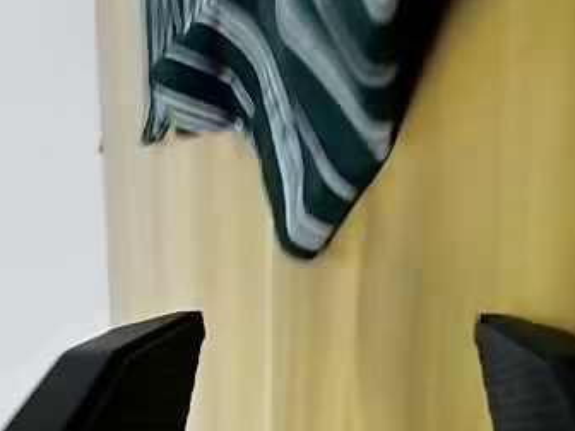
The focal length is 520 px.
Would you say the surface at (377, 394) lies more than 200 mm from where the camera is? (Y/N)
N
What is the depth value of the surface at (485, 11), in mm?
106 mm, roughly.
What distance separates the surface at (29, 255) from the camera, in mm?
It's roughly 701 mm from the lens.
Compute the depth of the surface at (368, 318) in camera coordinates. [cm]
14.1 cm.
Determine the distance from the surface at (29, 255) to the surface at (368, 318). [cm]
Estimated: 66.5 cm.
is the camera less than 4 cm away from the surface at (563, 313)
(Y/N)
N
